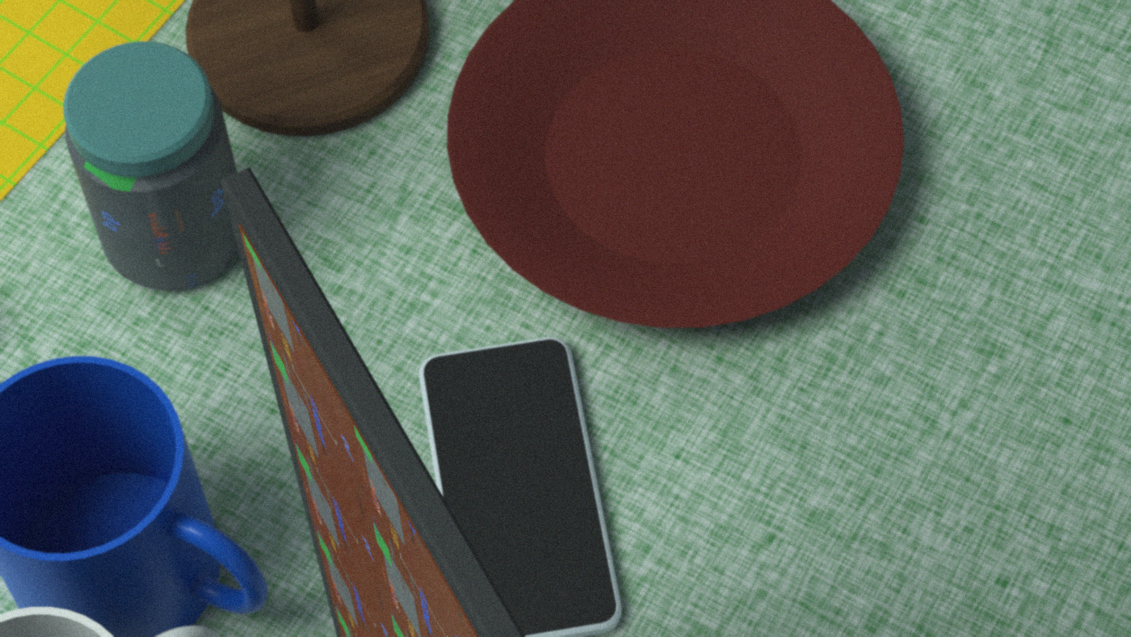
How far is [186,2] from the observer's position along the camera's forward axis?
3.843 feet

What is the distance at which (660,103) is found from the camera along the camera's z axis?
1133 mm

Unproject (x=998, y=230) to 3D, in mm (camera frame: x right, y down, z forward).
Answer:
(198, -40, 1101)

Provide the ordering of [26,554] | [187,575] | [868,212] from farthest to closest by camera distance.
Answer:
1. [868,212]
2. [187,575]
3. [26,554]

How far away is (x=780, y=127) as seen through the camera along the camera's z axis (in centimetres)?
112.6

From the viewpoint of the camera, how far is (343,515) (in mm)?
677

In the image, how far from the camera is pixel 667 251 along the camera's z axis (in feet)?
3.587

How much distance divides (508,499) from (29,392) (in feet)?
0.678

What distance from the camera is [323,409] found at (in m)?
0.614

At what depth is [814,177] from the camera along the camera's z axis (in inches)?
43.65

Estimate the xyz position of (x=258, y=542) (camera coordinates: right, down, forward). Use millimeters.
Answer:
(-131, 96, 1029)

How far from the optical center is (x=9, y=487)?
99.4 centimetres

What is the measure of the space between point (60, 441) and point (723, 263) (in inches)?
11.95

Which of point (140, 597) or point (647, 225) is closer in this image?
point (140, 597)

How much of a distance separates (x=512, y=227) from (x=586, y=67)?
10.2cm

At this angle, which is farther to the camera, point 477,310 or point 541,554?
point 477,310

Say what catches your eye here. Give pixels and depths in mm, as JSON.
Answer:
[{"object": "mug", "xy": [99, 487], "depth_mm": 1039}, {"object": "plate", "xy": [675, 152], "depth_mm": 1120}]

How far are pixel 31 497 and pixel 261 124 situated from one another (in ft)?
0.703
